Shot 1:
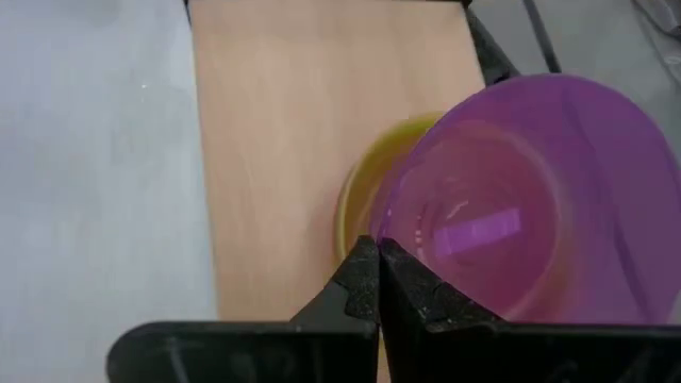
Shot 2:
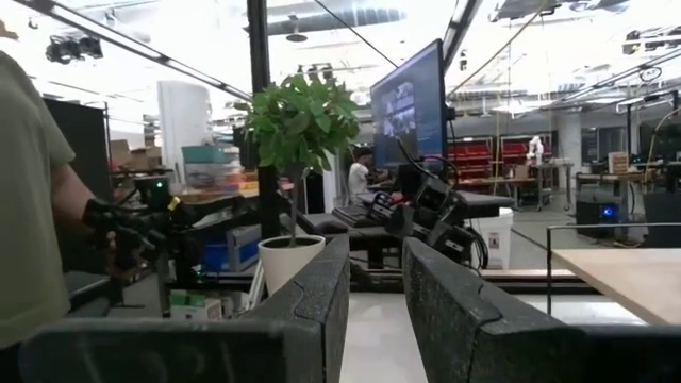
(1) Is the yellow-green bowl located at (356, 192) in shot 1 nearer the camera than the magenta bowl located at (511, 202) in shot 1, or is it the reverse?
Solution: The magenta bowl.
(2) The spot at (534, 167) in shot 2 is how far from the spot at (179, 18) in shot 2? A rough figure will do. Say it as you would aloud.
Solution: Four thousand seven hundred forty-five millimetres.
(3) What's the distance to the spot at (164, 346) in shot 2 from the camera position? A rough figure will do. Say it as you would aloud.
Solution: Thirty-four millimetres.
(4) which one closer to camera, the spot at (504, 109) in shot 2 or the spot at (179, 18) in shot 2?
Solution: The spot at (179, 18) in shot 2.
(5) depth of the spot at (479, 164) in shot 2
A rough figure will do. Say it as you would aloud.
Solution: Four thousand eight hundred two millimetres.
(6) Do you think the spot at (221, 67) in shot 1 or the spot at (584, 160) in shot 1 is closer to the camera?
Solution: The spot at (584, 160) in shot 1.
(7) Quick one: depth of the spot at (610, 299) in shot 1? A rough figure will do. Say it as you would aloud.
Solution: One hundred forty-nine millimetres.
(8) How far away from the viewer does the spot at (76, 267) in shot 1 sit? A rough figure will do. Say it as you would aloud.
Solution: One hundred eighty-one millimetres.
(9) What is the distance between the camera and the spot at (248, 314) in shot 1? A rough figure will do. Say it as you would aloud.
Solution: One hundred eighty-six millimetres.
